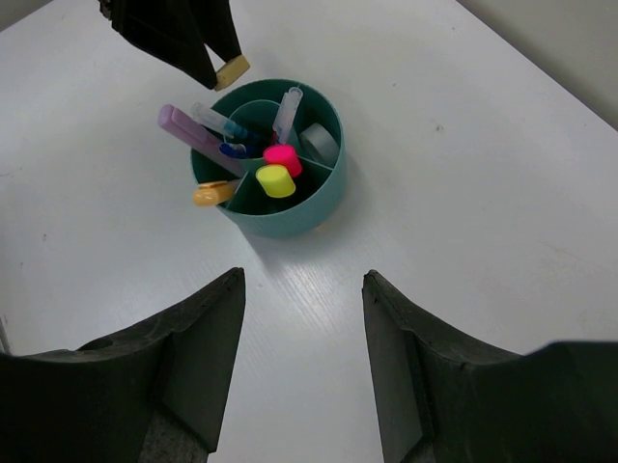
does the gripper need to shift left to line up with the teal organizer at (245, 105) Yep
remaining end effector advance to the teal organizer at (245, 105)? Approximately 228 mm
